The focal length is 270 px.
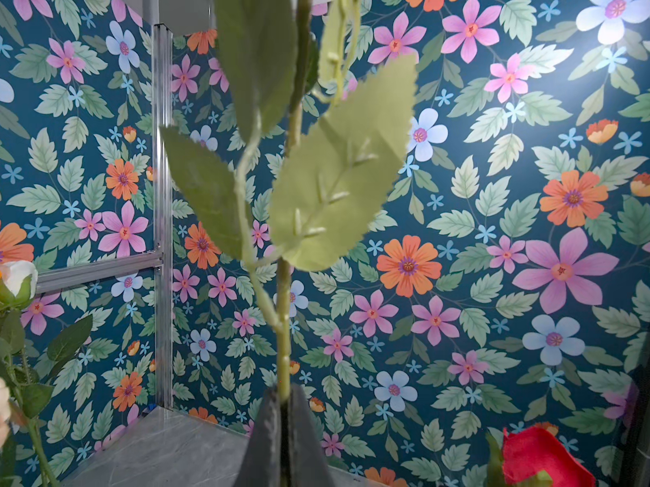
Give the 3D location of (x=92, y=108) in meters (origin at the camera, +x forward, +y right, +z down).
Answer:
(0.493, -0.473, -0.258)

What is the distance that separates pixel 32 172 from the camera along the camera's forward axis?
1.327 ft

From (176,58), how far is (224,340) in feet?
2.295

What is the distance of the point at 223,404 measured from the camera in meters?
0.720

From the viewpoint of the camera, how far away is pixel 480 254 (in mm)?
561

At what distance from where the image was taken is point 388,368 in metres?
0.624

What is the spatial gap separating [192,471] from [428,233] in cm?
67.9

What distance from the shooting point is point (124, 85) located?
0.561m

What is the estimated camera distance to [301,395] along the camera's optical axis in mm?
84

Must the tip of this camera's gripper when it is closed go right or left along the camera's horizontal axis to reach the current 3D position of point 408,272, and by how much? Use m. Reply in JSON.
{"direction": "right", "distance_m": 0.182}

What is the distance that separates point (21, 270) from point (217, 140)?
460mm

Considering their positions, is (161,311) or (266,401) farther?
(161,311)

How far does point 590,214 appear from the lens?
0.523m

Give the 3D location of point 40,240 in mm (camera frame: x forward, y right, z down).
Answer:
(424, -517, -5)

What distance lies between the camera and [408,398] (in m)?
0.622

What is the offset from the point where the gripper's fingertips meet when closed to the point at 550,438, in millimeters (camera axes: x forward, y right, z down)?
(128, 175, 80)

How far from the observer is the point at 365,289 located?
614 mm

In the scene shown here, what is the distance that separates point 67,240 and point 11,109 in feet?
0.726

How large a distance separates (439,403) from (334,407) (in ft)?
0.751

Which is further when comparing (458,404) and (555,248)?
(458,404)

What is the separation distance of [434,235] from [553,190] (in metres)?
0.193

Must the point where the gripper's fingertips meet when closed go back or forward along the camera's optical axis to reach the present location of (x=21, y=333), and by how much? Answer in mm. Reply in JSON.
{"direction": "forward", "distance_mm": 181}

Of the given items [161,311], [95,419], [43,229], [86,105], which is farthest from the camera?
[161,311]

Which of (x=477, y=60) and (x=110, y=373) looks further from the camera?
(x=110, y=373)

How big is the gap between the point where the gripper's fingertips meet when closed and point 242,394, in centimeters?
72.7

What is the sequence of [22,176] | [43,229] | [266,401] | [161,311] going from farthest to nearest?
[161,311]
[43,229]
[22,176]
[266,401]

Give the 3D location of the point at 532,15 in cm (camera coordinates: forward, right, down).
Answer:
(50.7, 33.5, -35.0)
